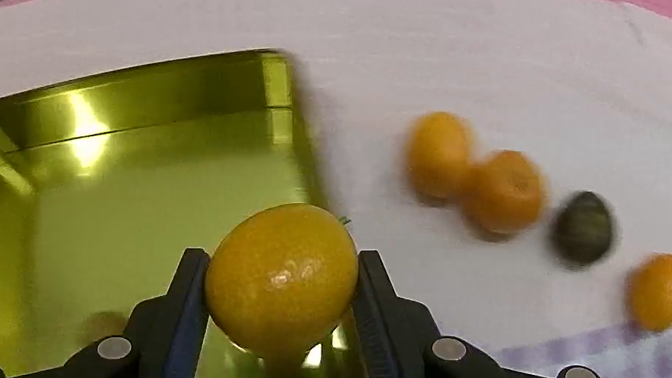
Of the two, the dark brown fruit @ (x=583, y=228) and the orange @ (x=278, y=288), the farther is the dark brown fruit.
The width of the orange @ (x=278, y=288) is 3.7 cm.
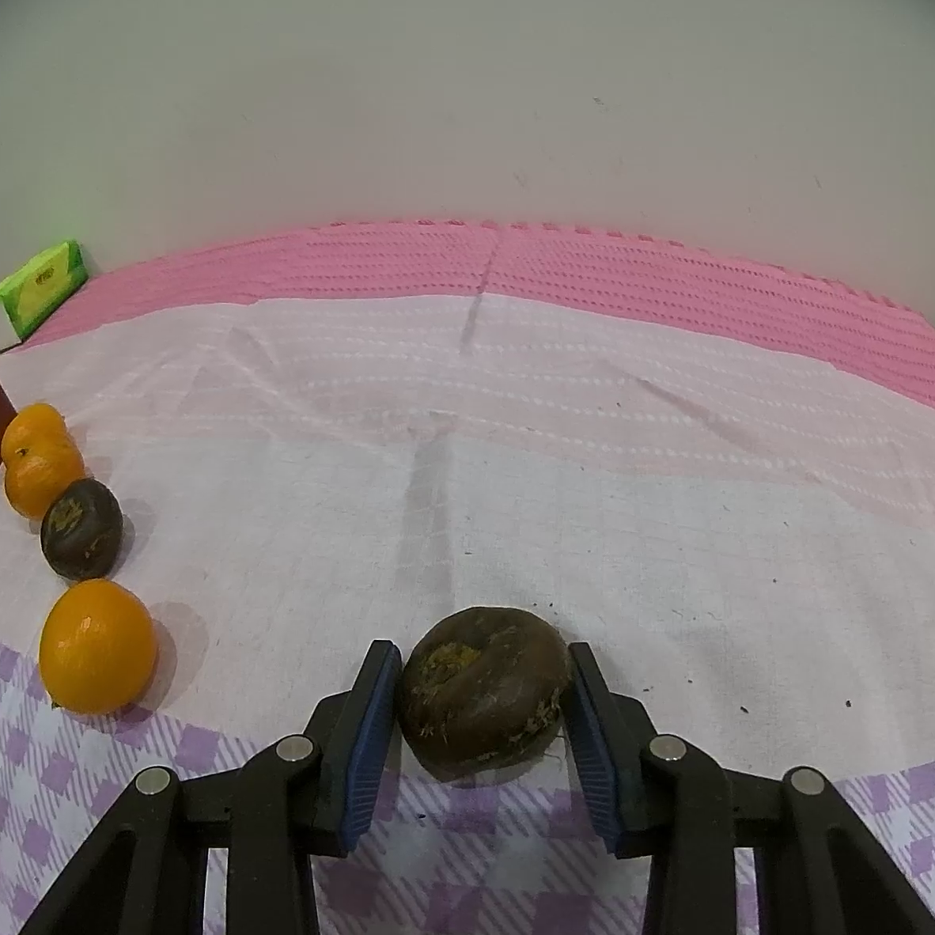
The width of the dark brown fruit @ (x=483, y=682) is 3.7 cm.
